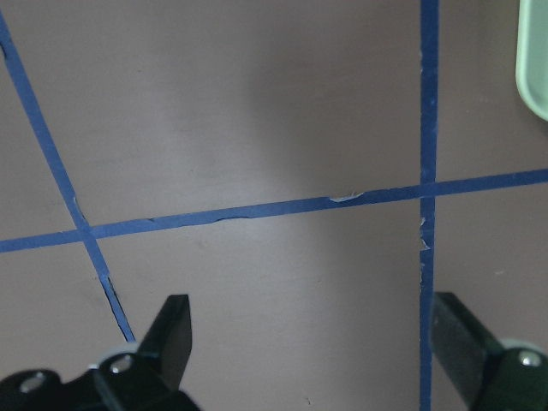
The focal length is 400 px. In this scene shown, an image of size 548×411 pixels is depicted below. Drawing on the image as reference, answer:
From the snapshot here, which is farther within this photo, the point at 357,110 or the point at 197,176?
the point at 197,176

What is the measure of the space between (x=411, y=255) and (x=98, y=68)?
236 millimetres

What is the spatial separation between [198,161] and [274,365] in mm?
186

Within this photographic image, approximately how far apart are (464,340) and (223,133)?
0.595 feet

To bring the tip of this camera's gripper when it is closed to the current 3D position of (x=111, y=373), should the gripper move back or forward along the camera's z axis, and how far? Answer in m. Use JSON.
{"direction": "back", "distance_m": 0.065}

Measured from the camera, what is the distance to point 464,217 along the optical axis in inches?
10.59

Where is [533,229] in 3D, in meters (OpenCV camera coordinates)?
(0.172, 0.018, 0.271)

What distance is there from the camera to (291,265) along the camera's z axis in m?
0.291

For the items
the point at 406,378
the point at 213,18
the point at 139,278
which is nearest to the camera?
the point at 213,18

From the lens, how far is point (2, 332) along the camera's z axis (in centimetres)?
33.3

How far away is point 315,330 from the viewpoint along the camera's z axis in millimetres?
317

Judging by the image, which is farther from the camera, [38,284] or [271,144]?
[38,284]

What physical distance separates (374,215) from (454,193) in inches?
2.08

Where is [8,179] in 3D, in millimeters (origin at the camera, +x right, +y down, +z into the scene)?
(-184, -17, 269)

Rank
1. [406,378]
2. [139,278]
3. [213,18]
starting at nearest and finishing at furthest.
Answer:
[213,18] → [139,278] → [406,378]

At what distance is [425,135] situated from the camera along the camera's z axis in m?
0.245

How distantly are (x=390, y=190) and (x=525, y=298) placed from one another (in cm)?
14.0

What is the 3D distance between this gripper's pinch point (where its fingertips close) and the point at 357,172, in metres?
0.121

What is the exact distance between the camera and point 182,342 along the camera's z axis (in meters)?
0.133

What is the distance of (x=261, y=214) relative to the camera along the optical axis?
27.4 centimetres

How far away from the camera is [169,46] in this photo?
0.228 meters

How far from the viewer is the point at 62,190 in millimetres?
271

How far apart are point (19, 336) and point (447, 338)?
0.348 m

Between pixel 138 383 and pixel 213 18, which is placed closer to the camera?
pixel 138 383

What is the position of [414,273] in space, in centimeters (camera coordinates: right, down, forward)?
(9.7, 5.0, 29.0)

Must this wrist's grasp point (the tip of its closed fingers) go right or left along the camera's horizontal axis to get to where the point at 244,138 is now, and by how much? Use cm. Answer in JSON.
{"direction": "left", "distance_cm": 3.4}

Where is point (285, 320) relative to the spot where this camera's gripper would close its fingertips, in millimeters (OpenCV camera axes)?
(-8, 52, 154)
